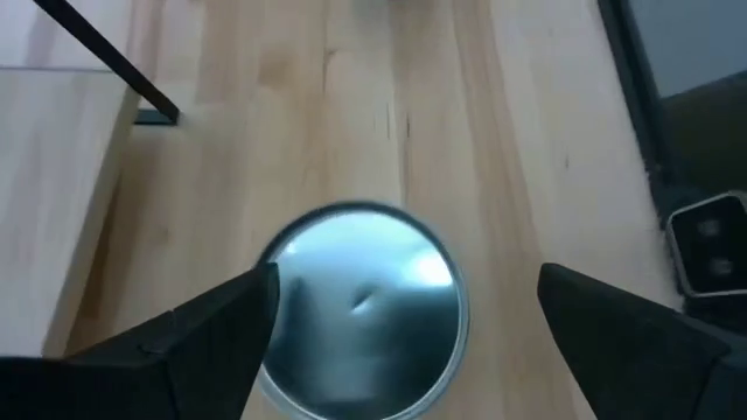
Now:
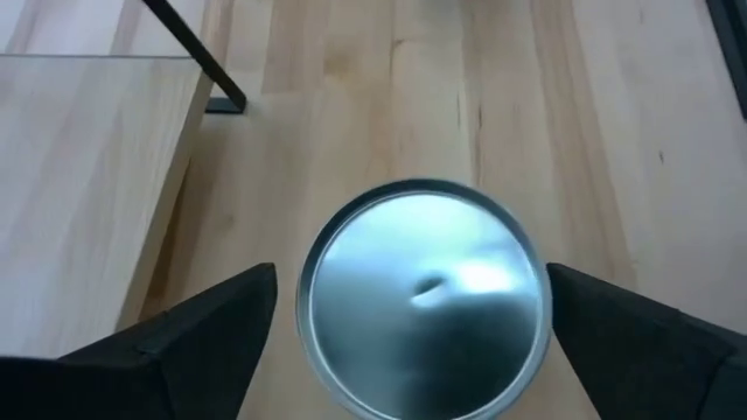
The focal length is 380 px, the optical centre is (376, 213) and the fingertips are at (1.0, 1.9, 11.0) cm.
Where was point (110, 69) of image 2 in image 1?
[27, 80]
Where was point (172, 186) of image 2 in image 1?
[99, 203]
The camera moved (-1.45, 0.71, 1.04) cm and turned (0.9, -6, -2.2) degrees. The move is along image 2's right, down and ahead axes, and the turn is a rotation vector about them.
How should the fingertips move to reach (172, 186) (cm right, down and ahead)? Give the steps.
Match in image 1: (99, 203)
Lens distortion: small
Corrected for the turn = (99, 203) rotated by (-0.9, 6, 2.2) degrees = (156, 200)
Parallax in x = 156 - 172 = -16 px
Pixels from centre = 156 - 376 = -220 px
Depth = (focal length * move right - pixels from centre * move ahead) / parallax = (380 * (-1.45) - (-220) * 1.04) / (-16) = (-551 - (-228.8)) / (-16) = -322.2 / (-16) = 20.1 cm
Right of the camera = (x - centre x) * depth / focal length = (172 - 376) * 20.1 / 380 = -10.8 cm
Down from the camera = (y - centre y) * depth / focal length = (186 - 213) * 20.1 / 380 = -1.4 cm
Offset = (right, down, depth) - fingertips = (-10.8, -1.4, 20.1) - (1.0, 1.9, 11.0) = (-11.8, -3.3, 9.1) cm
Would closing now pinch that exact spot? no
